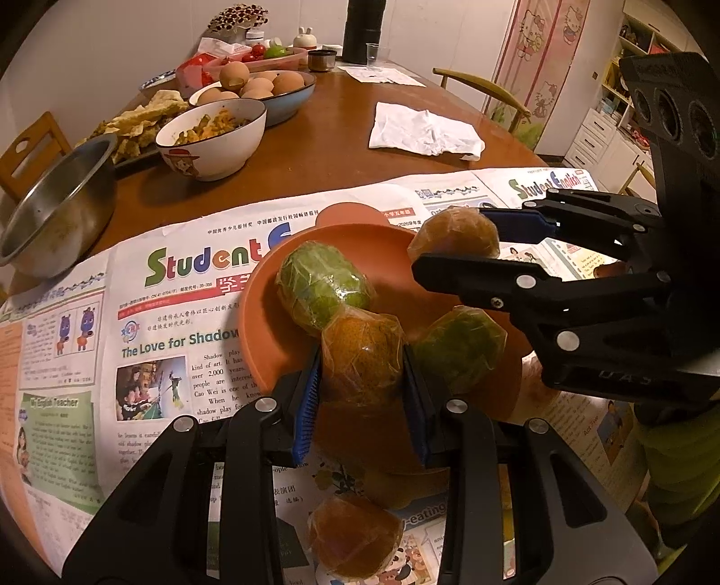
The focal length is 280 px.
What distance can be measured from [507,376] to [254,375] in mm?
127

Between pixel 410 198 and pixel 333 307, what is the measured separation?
14.0 centimetres

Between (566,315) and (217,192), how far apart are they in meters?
0.267

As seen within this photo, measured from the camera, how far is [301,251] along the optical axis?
0.138 meters

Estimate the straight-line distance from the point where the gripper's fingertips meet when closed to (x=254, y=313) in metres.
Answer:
0.059

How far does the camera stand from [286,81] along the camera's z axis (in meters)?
0.304

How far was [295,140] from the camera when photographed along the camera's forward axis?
28.5 cm

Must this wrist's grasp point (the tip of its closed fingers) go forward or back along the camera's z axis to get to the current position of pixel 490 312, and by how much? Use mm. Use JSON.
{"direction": "forward", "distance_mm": 19}

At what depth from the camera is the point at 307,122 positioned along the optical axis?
317mm

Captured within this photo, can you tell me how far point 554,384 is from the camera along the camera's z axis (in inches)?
2.50

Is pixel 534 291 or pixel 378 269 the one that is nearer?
pixel 534 291

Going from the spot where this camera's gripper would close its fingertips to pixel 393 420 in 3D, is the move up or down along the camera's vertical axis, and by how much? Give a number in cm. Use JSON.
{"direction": "down", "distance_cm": 3.0}

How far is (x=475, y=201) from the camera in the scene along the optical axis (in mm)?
249

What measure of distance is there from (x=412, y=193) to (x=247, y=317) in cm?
17.5

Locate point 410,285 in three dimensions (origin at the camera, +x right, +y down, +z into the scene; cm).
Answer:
(3.2, -0.1, 17.2)

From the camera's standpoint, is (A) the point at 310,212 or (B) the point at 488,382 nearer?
(B) the point at 488,382

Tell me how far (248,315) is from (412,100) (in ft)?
1.583

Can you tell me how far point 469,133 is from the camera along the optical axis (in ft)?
1.158

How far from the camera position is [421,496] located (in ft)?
0.360

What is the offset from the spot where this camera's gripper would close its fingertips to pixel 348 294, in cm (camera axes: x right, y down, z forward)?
(-0.5, -3.2, 0.1)

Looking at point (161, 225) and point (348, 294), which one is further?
point (161, 225)

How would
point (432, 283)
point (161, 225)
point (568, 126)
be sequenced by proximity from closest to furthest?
1. point (432, 283)
2. point (161, 225)
3. point (568, 126)

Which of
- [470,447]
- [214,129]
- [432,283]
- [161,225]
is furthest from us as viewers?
[214,129]

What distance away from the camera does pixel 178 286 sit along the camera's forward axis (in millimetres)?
156

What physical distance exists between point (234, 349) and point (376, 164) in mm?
223

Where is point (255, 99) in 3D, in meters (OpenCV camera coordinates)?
(-0.108, -0.196, 0.225)

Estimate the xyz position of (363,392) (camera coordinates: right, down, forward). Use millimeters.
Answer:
(1, 37, 92)
